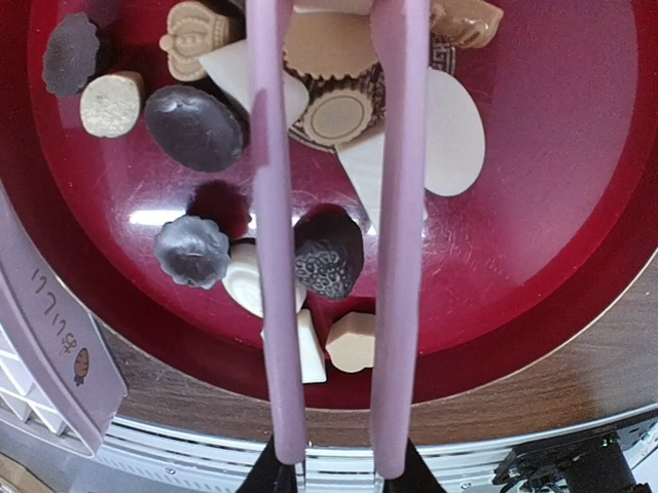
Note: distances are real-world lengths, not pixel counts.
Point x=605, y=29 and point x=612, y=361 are 0.212 meters apart.
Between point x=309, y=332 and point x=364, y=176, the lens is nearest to point x=364, y=176.
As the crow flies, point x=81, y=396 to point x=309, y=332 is 0.143 meters.
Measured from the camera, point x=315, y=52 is 0.086 meters away.
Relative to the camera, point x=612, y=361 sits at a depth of 0.183 meters.
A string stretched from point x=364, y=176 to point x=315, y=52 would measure 0.041 meters.
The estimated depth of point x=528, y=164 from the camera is 0.120 meters.
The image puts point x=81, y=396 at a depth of 0.149 meters.
